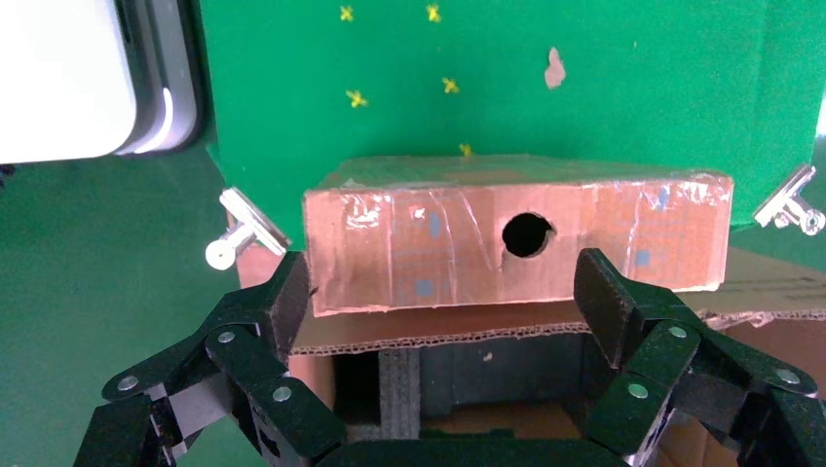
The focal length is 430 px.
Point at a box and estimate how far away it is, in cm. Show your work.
Location: (439, 231)
Edge pixels: (306, 239), (729, 212)
Apparent size = sqrt((729 - 306)^2 + (239 - 212)^2) = 424 px
Physical size: about 17.2 cm
Distance = focal length * physical size / apparent size = 430 * 17.2 / 424 = 17.4 cm
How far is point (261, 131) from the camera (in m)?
0.38
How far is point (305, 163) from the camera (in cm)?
38.9
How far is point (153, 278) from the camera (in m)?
0.42
